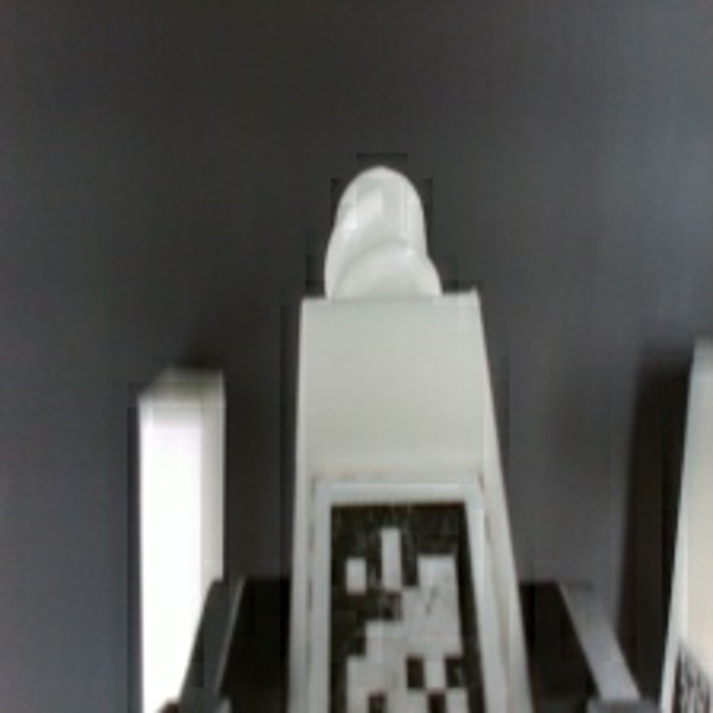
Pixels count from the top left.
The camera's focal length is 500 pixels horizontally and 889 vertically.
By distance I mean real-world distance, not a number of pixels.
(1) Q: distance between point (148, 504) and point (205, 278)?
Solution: 2.0 inches
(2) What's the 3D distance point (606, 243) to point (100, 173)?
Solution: 7.8 inches
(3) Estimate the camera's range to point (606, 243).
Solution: 8.0 inches
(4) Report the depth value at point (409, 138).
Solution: 7.7 inches
